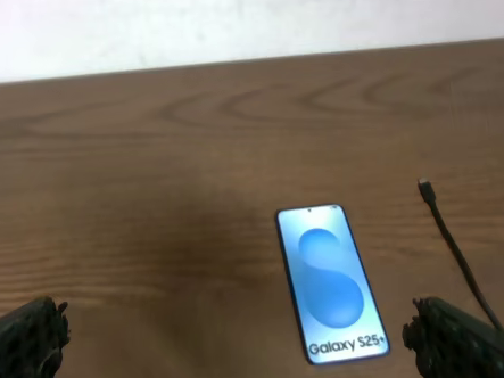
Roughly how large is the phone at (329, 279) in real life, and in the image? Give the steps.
Real size ≈ 15.6 cm
Opposite edges: (310, 206), (350, 359)
Size in the image = sqrt((350 - 310)^2 + (359 - 206)^2) = 158 px
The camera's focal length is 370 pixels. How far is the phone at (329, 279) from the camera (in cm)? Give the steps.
Depth = focal length * real size / size in the image = 370 * 15.6 / 158 = 36.5 cm
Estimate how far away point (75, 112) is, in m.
0.51
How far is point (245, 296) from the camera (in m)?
0.36
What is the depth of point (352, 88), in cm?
53.9
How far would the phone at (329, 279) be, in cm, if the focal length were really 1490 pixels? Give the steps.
Depth = focal length * real size / size in the image = 1490 * 15.6 / 158 = 147.1 cm
